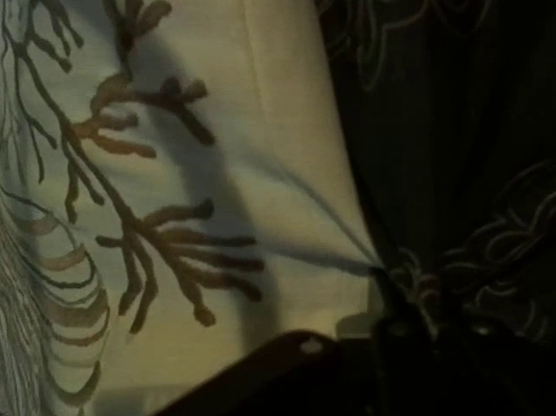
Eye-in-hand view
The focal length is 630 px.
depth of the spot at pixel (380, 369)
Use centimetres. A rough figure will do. 11 cm
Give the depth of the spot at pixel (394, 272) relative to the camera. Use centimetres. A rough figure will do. 15 cm
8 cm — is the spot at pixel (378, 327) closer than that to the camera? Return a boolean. False
